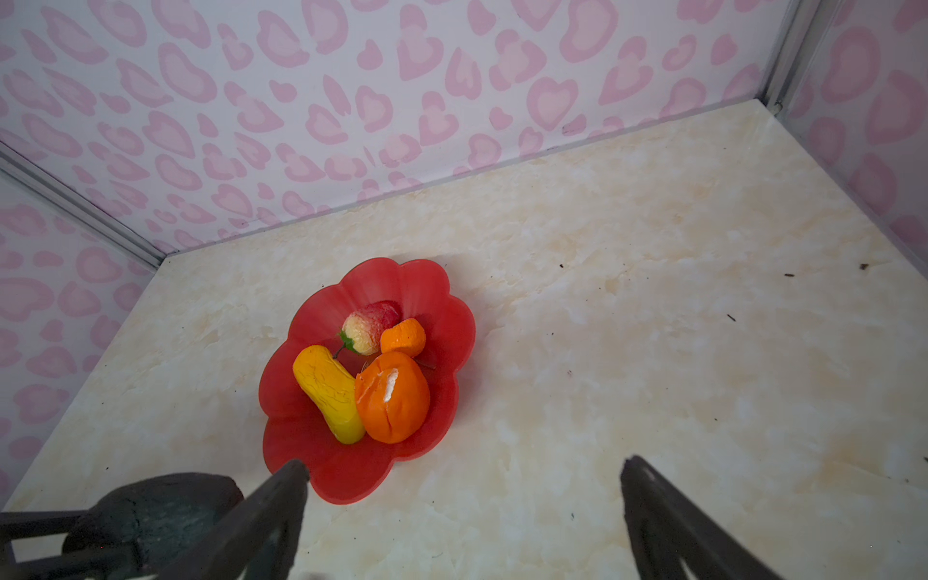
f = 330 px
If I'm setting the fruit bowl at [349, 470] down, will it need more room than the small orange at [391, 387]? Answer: yes
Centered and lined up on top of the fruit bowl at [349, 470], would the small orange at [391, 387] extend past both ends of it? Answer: no
